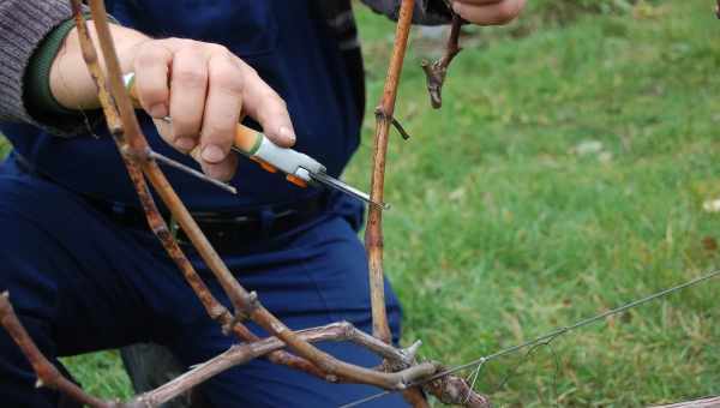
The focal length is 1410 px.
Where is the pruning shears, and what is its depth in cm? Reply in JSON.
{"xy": [279, 159], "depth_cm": 105.9}
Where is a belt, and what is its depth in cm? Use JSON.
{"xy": [216, 222], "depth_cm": 144.1}
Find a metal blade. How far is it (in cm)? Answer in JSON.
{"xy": [347, 189], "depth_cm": 109.2}
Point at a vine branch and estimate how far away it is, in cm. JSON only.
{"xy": [442, 64], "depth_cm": 113.2}
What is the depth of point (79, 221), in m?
1.397
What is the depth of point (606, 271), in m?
1.935
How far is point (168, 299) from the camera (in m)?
1.429
